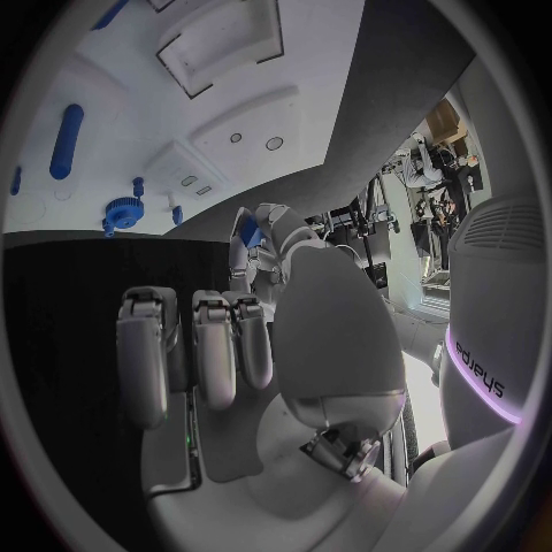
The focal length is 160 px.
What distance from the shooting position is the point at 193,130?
11.5cm

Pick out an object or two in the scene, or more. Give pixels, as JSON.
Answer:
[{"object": "blue cylinder", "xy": [67, 140]}, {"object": "gear", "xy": [119, 214]}]

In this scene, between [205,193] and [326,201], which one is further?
[326,201]

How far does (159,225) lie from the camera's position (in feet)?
0.896

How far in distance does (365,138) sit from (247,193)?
237 millimetres

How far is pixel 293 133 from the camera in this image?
156 millimetres

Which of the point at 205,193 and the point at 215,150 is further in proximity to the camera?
the point at 205,193

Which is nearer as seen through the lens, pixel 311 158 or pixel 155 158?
pixel 155 158

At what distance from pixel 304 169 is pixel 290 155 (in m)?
0.078

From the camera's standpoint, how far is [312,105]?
119 mm

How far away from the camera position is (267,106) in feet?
0.359

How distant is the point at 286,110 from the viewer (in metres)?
0.119

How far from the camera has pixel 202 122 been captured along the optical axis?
0.111m

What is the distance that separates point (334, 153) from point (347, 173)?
11.1 cm

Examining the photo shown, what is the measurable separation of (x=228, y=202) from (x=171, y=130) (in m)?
0.218

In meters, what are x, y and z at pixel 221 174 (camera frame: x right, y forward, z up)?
(-0.071, 0.193, 0.114)

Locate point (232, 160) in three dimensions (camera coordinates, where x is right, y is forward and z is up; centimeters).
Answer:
(-5.0, 17.3, 11.8)

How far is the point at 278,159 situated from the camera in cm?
20.2
